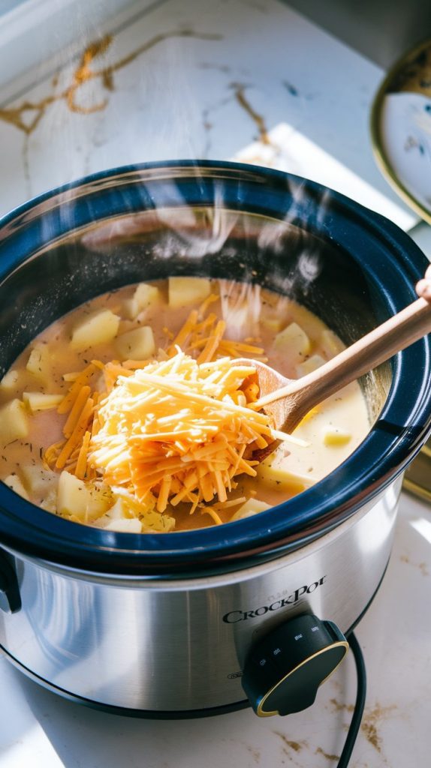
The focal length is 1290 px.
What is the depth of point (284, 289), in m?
0.89
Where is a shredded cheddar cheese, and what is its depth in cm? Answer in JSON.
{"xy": [166, 421], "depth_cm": 74.2}
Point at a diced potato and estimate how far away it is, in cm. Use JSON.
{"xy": [130, 514], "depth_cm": 74.0}
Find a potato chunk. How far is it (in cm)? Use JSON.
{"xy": [282, 476], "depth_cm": 78.4}
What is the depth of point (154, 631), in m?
0.69
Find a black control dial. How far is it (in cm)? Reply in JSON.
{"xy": [292, 664], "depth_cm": 68.9}
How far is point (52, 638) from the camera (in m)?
0.72
